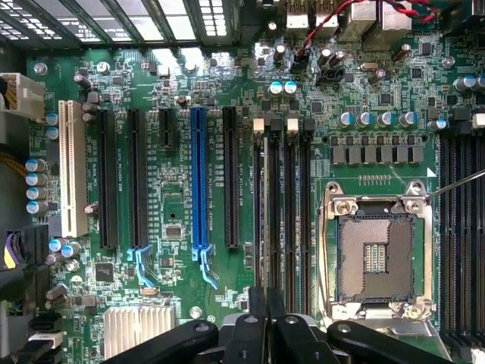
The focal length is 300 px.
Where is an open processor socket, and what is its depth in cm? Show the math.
Location: (377, 258)
Endpoints: (319, 257), (432, 257)
Span in the image = 432 - 319 = 113 px
Physical span ≈ 7.6 cm
Distance from the camera = focal length * physical span / span in the image = 300 * 7.6 / 113 = 20.2 cm
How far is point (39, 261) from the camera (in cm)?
18.9
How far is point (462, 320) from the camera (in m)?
0.197
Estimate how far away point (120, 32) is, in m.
0.181
